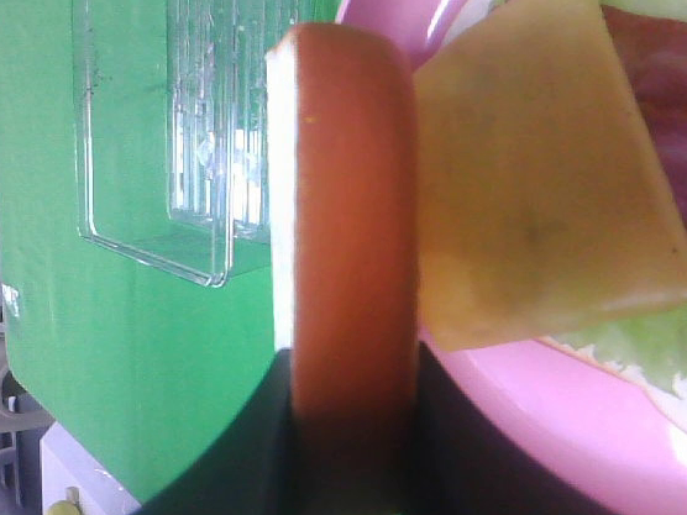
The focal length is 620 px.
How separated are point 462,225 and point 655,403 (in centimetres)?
6.6

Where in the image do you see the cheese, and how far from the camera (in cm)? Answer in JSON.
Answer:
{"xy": [539, 203], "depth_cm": 14.7}

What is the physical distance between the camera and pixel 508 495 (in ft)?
0.23

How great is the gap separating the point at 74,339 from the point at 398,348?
0.47 m

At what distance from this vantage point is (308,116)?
83mm

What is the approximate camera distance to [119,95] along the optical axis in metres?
0.35

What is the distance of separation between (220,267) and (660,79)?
172 millimetres

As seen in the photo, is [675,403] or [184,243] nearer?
[675,403]

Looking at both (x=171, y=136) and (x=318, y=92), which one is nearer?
(x=318, y=92)

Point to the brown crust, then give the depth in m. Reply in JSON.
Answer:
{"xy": [354, 266], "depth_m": 0.084}

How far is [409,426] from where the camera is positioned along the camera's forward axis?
93 mm

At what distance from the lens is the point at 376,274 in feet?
0.28

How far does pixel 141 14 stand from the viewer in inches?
13.88

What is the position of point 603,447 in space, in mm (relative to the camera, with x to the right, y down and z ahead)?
(77, 56, 187)

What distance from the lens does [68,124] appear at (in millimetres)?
457

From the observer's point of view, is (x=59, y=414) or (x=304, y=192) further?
(x=59, y=414)

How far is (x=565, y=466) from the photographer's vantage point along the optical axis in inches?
7.51

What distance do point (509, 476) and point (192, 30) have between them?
0.31 metres

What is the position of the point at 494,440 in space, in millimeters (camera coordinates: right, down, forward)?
(20, 24, 84)
